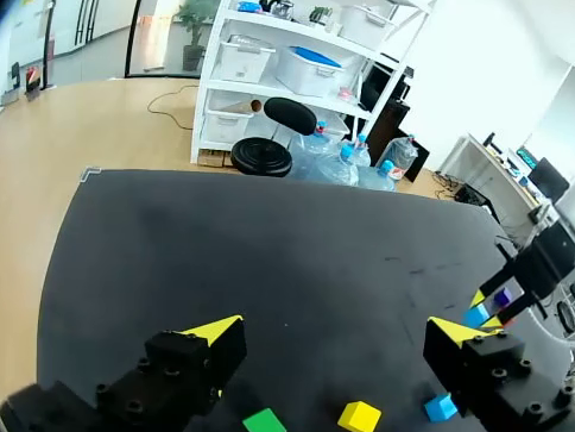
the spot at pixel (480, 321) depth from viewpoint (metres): 0.28
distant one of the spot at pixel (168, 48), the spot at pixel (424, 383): spot at pixel (168, 48)
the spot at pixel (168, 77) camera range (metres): 2.51
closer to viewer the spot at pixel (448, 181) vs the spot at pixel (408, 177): spot at pixel (408, 177)
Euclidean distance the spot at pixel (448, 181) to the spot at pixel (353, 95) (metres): 1.83
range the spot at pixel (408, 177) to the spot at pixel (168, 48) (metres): 3.17
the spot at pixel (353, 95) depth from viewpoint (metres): 1.63
